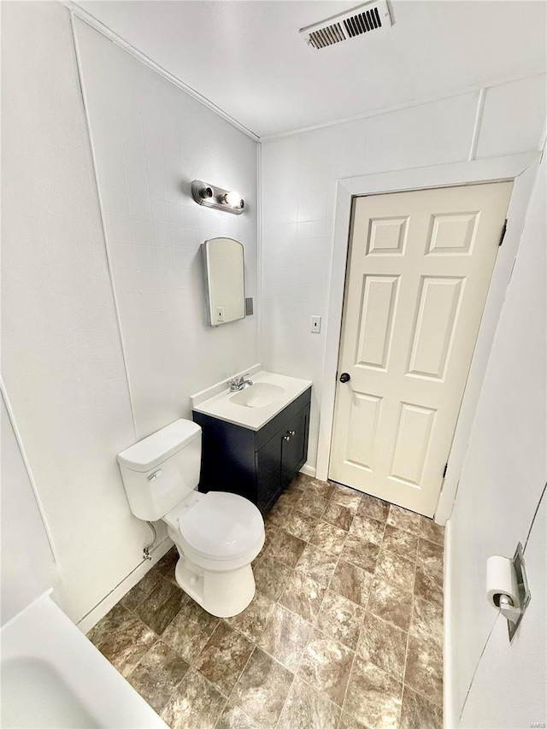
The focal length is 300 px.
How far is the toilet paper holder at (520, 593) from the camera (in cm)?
59.9
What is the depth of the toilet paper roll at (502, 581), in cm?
61.4
